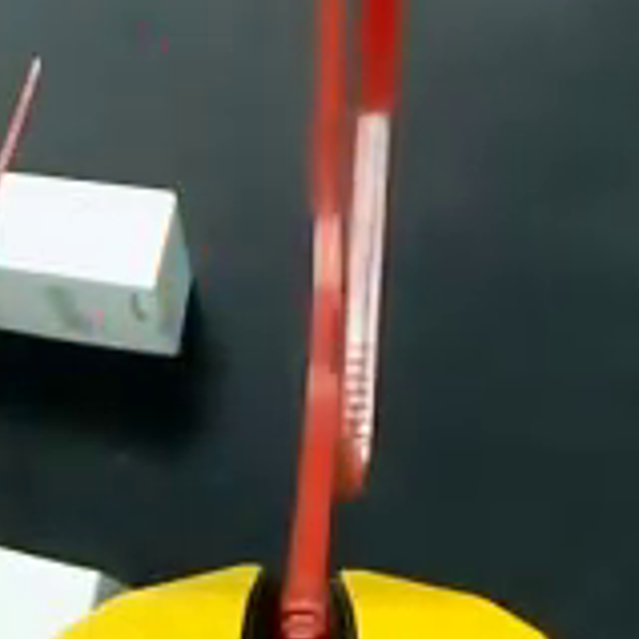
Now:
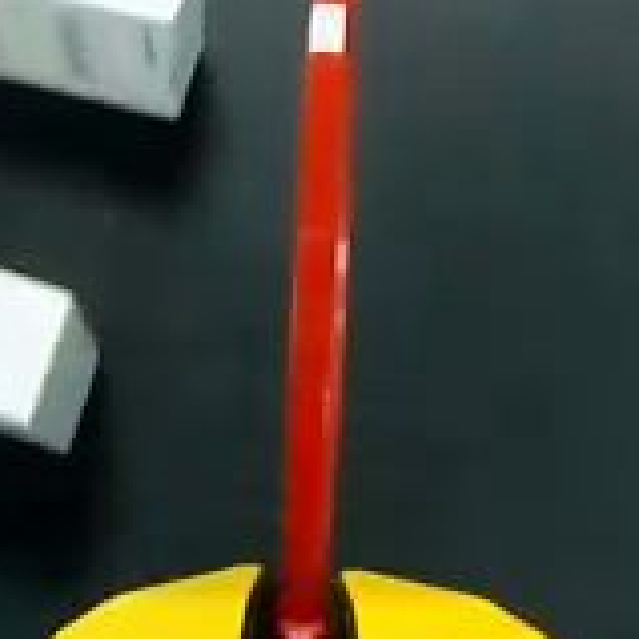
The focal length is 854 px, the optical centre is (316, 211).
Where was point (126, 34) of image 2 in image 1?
[113, 297]
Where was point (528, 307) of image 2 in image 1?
[534, 489]
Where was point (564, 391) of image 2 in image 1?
[577, 563]
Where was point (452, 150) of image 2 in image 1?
[444, 347]
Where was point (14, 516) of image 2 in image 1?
out of view
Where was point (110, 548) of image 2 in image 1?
out of view
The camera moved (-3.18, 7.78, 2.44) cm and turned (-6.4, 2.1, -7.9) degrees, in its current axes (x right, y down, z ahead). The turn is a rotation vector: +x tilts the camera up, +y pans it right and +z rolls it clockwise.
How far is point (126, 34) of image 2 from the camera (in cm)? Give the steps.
Same point in image 1: (113, 297)
Lens distortion: too large to triangulate
Estimated depth ≈ 45.1 cm
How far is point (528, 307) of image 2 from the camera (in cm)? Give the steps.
Same point in image 1: (534, 489)
Lens distortion: too large to triangulate
Estimated depth ≈ 51.3 cm
